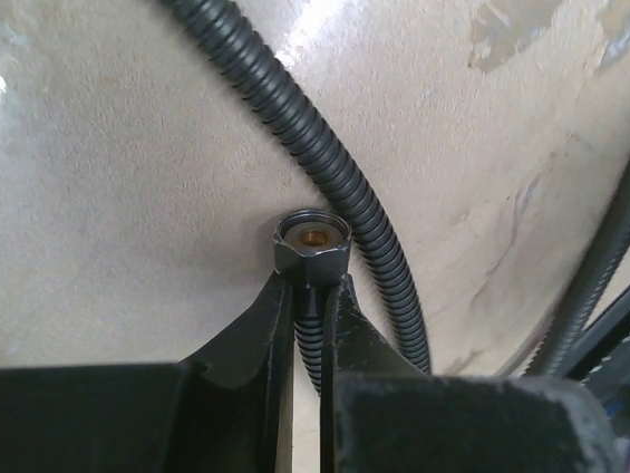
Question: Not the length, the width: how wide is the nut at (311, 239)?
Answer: about 2.2 centimeters

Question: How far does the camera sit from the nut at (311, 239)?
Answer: about 13.0 centimeters

